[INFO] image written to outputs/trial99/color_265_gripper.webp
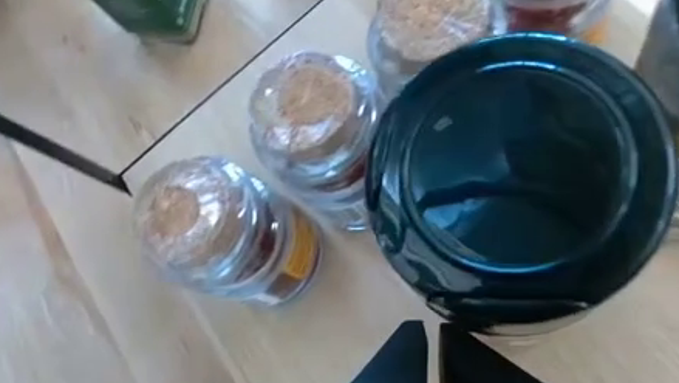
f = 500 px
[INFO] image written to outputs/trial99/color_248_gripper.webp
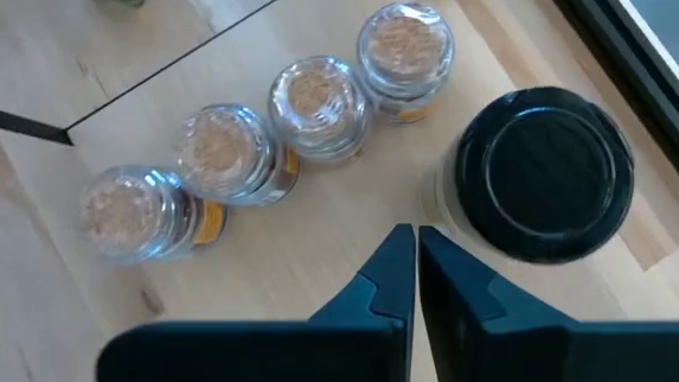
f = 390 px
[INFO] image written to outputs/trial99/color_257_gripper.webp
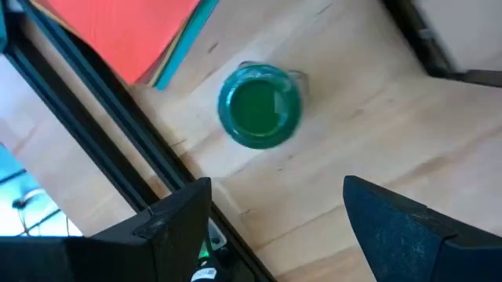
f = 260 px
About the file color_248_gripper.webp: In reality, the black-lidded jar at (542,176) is 4.3 cm wide.
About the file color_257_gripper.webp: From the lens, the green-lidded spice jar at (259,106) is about 12.8 cm away.
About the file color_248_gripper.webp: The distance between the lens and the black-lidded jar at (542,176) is 9.4 cm.
